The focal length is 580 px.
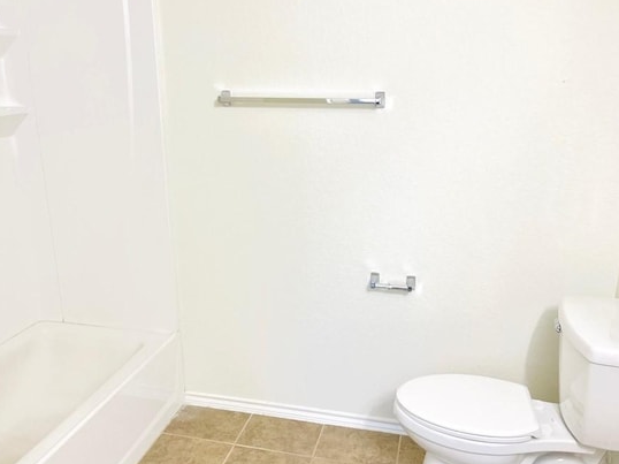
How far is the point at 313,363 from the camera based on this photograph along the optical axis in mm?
2210

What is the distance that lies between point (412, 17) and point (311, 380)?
1357 millimetres

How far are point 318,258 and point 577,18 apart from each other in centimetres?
112

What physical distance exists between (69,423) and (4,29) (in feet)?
4.45

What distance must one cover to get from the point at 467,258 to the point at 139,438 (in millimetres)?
1321

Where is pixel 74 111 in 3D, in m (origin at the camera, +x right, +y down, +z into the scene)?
(-0.86, -0.44, 2.11)

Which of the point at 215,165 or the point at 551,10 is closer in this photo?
the point at 551,10

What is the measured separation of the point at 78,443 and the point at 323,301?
929mm

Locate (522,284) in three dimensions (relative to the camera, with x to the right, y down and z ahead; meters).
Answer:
(0.72, 0.18, 1.94)

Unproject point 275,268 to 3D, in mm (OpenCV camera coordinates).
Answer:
(-127, 137, 2147)

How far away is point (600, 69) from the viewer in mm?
1706

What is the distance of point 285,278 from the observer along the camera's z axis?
2146 millimetres

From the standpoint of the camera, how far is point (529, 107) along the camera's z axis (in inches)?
70.3

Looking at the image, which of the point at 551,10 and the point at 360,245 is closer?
the point at 551,10

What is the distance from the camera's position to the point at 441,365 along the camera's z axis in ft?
6.85

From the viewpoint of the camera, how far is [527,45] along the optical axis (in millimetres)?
1739

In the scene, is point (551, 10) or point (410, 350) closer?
point (551, 10)

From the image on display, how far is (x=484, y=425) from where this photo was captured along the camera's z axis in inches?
64.5

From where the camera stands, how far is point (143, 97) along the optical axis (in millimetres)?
2042

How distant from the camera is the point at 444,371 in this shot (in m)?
2.08

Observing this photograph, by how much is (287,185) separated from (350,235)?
285mm
